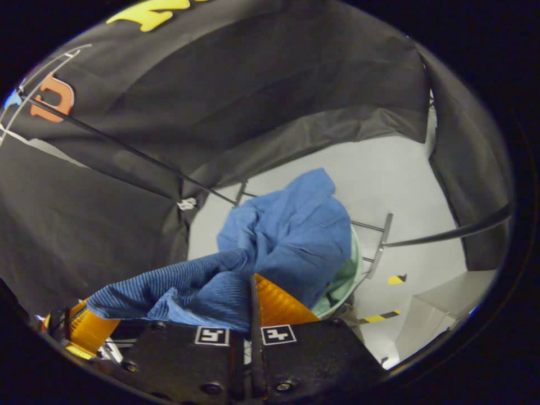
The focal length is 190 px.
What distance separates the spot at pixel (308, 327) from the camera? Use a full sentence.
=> From the look of it, the spot at pixel (308, 327) is 64 mm from the camera.
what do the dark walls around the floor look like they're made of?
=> they look like they're made of dark fabric sheets.
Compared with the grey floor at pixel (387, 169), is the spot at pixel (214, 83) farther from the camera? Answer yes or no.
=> no
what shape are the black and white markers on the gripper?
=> they're square.
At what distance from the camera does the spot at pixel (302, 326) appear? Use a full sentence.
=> From the look of it, the spot at pixel (302, 326) is 65 mm from the camera.
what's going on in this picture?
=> a gripper with orange fingers is by a bundle of cloth in a pale green container, with a light floor and dark draped sheets around it.
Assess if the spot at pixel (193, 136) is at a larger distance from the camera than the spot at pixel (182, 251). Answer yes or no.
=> no
